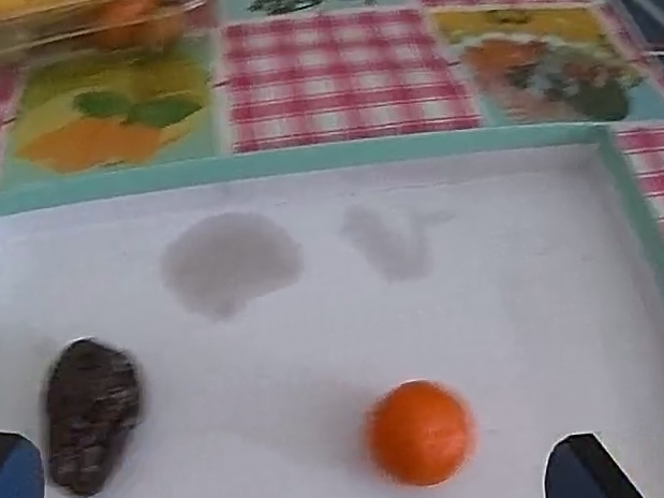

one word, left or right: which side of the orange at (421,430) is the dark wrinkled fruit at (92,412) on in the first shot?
Left.
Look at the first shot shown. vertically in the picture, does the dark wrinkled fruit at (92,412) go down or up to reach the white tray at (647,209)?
Up.
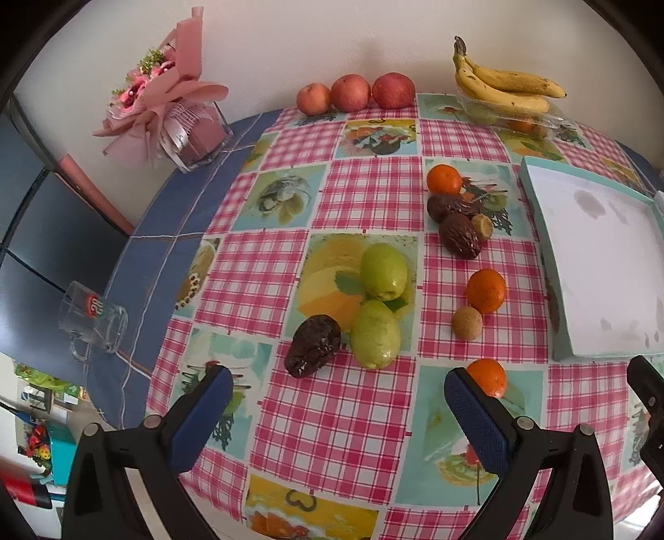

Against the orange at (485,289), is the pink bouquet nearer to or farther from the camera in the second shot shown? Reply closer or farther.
Farther.
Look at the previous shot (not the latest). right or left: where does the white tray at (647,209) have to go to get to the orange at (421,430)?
Left.
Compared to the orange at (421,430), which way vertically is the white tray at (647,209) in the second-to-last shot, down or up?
Up.
